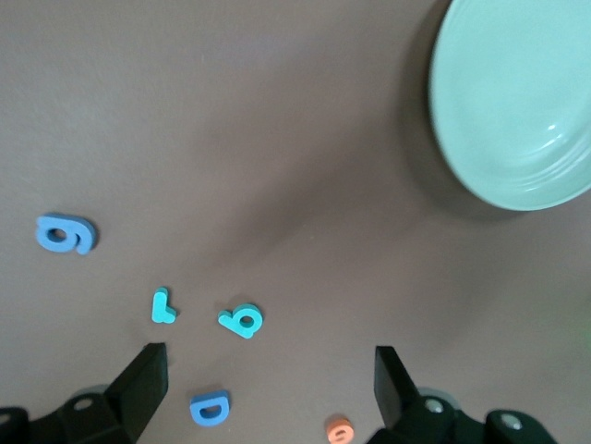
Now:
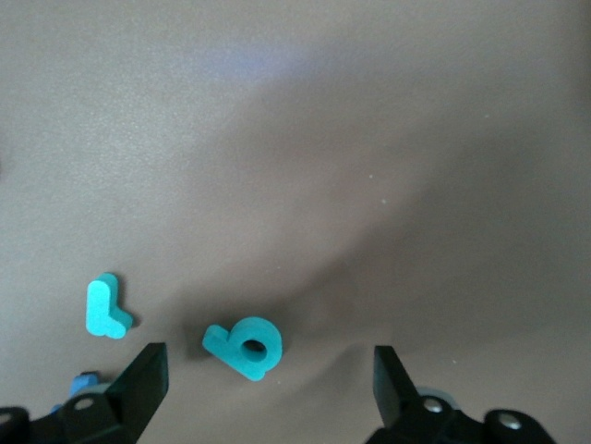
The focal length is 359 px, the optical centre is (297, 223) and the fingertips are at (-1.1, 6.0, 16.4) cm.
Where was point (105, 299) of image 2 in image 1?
[164, 301]
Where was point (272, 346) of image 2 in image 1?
[257, 318]
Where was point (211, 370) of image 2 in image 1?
[223, 334]
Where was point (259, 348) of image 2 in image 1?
[249, 320]
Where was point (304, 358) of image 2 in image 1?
[274, 323]
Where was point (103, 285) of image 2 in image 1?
[162, 294]
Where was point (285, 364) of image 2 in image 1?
[264, 328]
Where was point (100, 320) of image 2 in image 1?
[160, 314]
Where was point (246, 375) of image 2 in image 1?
[242, 335]
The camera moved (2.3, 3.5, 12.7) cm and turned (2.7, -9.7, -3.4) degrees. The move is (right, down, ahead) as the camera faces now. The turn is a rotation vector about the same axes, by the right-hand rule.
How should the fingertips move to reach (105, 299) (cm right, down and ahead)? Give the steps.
In image 1: (164, 301)
Lens distortion: small
Corrected for the turn = (164, 301) rotated by (-2.7, 9.7, 3.4) degrees = (224, 309)
Disparity in x = 224 - 105 = 119 px
Pixels from centre = 224 - 297 = -73 px
Depth = (focal length * move right - pixels from centre * move ahead) / disparity = (359 * 2.3 - (-73) * 12.7) / 119 = (825.7 - (-927.1)) / 119 = 1752.8 / 119 = 14.7 cm
Right of the camera = (x - centre x) * depth / focal length = (105 - 297) * 14.7 / 359 = -7.9 cm
Down from the camera = (y - centre y) * depth / focal length = (299 - 223) * 14.7 / 359 = 3.1 cm
From the fingertips = (right, down, depth) - fingertips = (-7.9, 3.1, 14.7) - (-1.1, 6.0, 16.4) = (-6.8, -2.9, -1.7) cm
Would the fingertips close on that exact spot? no
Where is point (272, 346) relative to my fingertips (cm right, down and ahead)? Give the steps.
In image 1: (257, 318)
Lens distortion: small
Corrected for the turn = (257, 318) rotated by (-2.7, 9.7, 3.4) degrees = (312, 335)
Disparity in x = 312 - 272 = 40 px
Pixels from centre = 312 - 297 = 15 px
Depth = (focal length * move right - pixels from centre * move ahead) / disparity = (359 * 2.3 - 15 * 12.7) / 40 = (825.7 - 190.5) / 40 = 635.2 / 40 = 15.9 cm
Right of the camera = (x - centre x) * depth / focal length = (272 - 297) * 15.9 / 359 = -1.1 cm
Down from the camera = (y - centre y) * depth / focal length = (346 - 223) * 15.9 / 359 = 5.4 cm
From the fingertips = (right, down, depth) - fingertips = (-1.1, 5.4, 15.9) - (-1.1, 6.0, 16.4) = (0.0, -0.6, -0.5) cm
Would the fingertips close on that exact spot? yes
